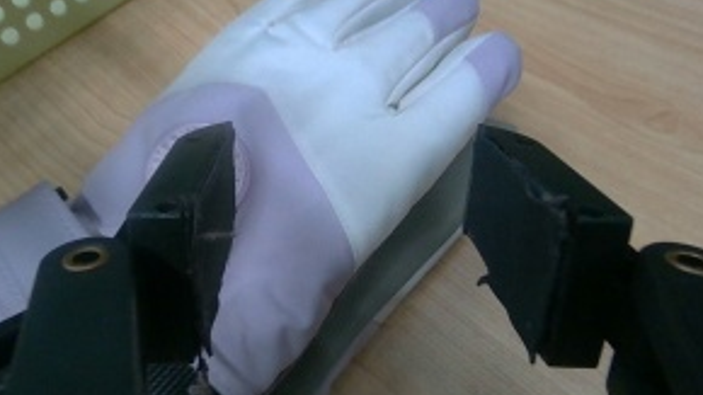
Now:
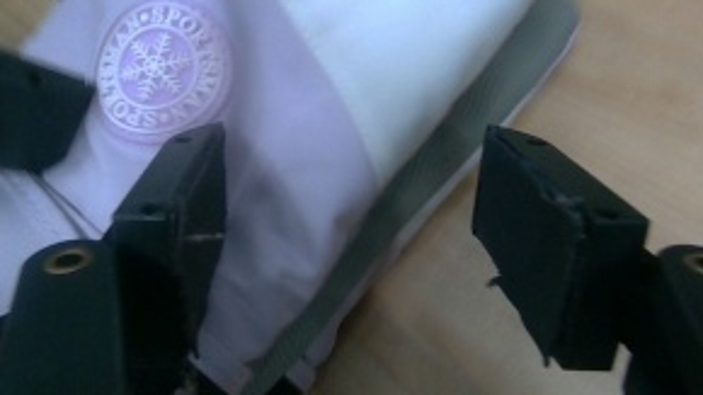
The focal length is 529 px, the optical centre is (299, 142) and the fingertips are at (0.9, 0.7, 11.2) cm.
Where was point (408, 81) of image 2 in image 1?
[377, 189]
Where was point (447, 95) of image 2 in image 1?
[406, 202]
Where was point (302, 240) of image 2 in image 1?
[298, 301]
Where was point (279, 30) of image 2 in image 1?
[287, 151]
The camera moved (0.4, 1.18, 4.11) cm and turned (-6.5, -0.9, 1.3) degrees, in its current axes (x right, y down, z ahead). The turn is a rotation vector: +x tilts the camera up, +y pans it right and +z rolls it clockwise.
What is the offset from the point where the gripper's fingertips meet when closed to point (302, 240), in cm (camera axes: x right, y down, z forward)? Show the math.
In image 1: (298, 301)
Lens distortion: too large to triangulate
Depth by eye ≈ 9.0 cm
Right of the camera = (x - centre x) × depth / focal length = (302 - 299) × 9.0 / 529 = 0.1 cm
Down from the camera = (y - centre y) × depth / focal length = (240 - 142) × 9.0 / 529 = 1.7 cm
Offset = (right, down, depth) - fingertips = (0.1, 1.7, 9.0) - (0.9, 0.7, 11.2) = (-0.8, 1.0, -2.2) cm
Would the fingertips close on that exact spot? yes
